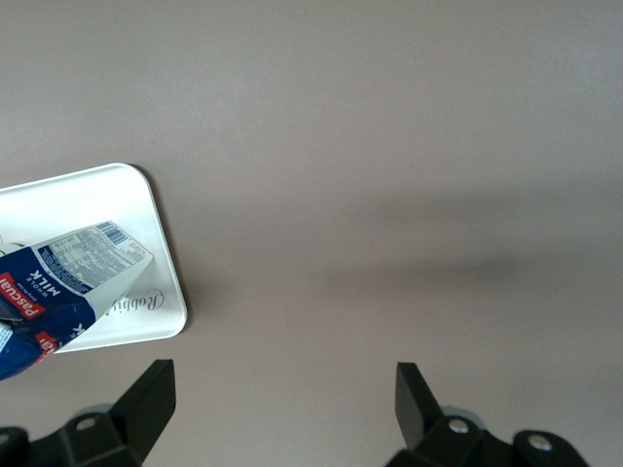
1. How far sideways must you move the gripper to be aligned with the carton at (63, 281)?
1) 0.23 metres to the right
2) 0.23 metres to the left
2) 0.23 metres to the left
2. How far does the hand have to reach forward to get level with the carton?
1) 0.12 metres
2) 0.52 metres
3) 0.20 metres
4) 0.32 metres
3) 0.20 metres
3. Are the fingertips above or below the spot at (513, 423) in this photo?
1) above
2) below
1) above
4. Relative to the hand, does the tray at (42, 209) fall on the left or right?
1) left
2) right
1) left
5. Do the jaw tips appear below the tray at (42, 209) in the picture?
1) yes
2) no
1) yes
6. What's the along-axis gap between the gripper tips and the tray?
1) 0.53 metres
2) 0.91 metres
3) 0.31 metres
3) 0.31 metres
